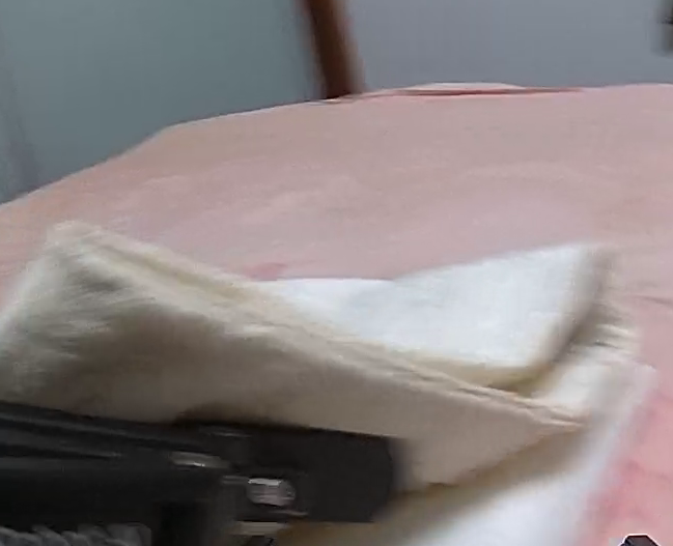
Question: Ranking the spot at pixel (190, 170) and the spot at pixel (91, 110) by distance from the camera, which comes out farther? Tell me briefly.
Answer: the spot at pixel (91, 110)

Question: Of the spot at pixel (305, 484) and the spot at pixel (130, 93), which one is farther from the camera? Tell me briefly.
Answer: The spot at pixel (130, 93) is farther.

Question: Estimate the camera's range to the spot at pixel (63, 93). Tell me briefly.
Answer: I'd estimate 1.21 metres.

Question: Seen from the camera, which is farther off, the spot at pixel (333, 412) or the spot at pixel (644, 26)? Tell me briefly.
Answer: Farther: the spot at pixel (644, 26)

